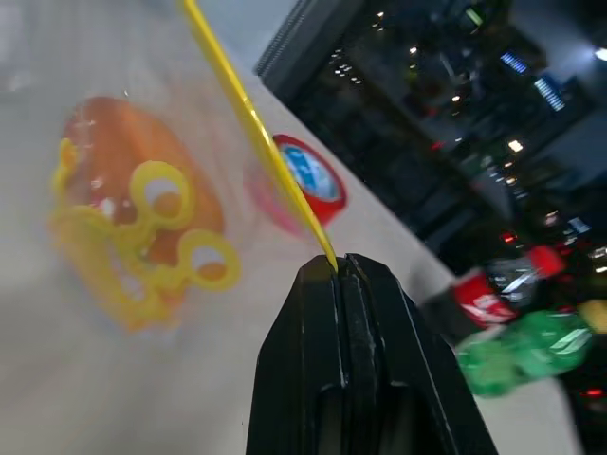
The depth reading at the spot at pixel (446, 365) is 0.061 m.
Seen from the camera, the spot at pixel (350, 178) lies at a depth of 0.626 m.
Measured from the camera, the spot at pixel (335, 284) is 0.076 m away.
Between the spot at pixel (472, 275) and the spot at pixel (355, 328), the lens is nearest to the spot at pixel (355, 328).
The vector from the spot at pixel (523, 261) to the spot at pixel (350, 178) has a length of 0.314 m.
